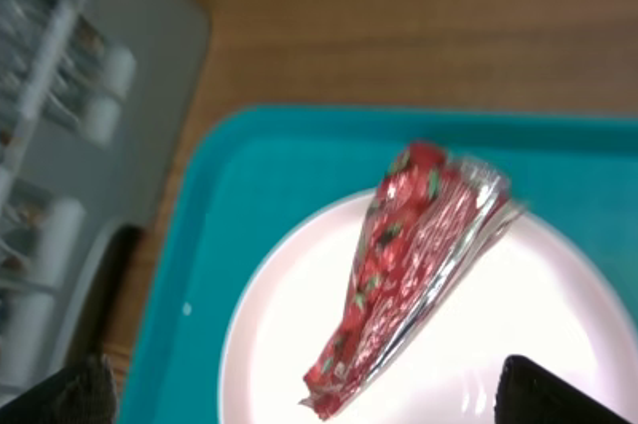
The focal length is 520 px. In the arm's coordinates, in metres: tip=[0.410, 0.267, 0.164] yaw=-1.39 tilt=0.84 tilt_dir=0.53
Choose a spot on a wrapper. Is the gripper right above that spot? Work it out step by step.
Wrapper: pixel (444, 209)
Spot straight below the gripper: (431, 379)
Offset right in the picture ≈ 0.017 m
Offset up in the picture ≈ 0.069 m
Picture right, in the arm's axes = (cos(yaw), sin(yaw)) = (cos(-1.39), sin(-1.39)) = (0.180, -0.984)
Picture up, in the arm's axes = (-sin(yaw), cos(yaw)) = (0.984, 0.180)
Move = offset right · picture right + offset up · picture up = 0.017 · (0.180, -0.984) + 0.069 · (0.984, 0.180) = (0.071, -0.004) m
Goal = tip + move = (0.410, 0.267) + (0.071, -0.004) = (0.481, 0.263) m
Length of the move = √(0.071² + (-0.004)²) = 0.071 m
Lined up (within 0.02 m)? 0.071 ≥ 0.02, so no
